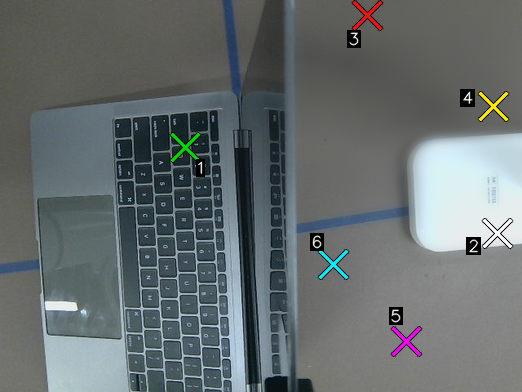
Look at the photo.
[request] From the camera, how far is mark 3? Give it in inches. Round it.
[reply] Its depth is about 16 inches.
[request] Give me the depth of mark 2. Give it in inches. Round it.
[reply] Depth: 16 inches.
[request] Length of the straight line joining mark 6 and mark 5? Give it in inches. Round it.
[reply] Best guess: 5 inches.
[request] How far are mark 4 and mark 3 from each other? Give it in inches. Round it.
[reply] approx 7 inches
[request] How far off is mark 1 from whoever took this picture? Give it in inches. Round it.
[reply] Mark 1 sits about 15 inches away.
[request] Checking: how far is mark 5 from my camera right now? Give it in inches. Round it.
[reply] That's 16 inches.
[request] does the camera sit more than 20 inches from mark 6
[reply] no
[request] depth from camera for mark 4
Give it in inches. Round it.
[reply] Estimated at 16 inches.
